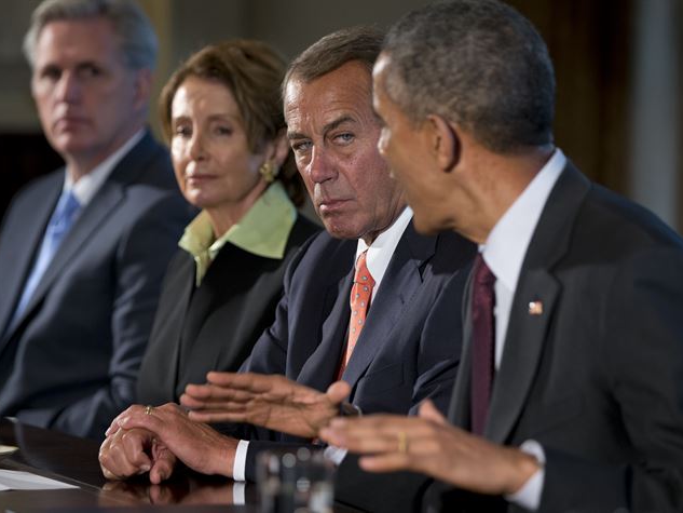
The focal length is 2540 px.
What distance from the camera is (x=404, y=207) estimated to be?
17.7ft

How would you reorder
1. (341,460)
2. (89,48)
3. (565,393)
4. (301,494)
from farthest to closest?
(89,48), (341,460), (565,393), (301,494)

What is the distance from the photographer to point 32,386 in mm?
7757

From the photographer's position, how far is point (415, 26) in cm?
383

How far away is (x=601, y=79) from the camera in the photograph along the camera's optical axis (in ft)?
36.2

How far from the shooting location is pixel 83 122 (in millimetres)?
8921

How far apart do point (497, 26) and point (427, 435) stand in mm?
790

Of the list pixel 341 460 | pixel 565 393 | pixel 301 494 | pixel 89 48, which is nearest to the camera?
pixel 301 494

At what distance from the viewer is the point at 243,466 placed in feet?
15.3

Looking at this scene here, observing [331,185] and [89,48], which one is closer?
[331,185]

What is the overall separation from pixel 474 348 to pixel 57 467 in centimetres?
125

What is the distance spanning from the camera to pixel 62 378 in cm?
772

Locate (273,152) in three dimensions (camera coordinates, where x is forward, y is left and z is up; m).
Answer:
(7.02, 0.19, 0.29)

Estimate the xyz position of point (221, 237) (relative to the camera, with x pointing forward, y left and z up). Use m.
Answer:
(7.04, 0.33, 0.05)

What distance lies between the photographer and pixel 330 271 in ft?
18.7

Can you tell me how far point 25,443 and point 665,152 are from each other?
5876 mm

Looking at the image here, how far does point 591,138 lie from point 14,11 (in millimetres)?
5005

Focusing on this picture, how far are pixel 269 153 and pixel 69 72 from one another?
85.5 inches

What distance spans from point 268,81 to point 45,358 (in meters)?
1.35

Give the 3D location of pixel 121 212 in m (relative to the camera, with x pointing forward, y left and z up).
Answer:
(8.10, 0.70, 0.14)

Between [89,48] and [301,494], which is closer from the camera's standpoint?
[301,494]

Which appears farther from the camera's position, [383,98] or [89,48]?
[89,48]

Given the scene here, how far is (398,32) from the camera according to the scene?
153 inches
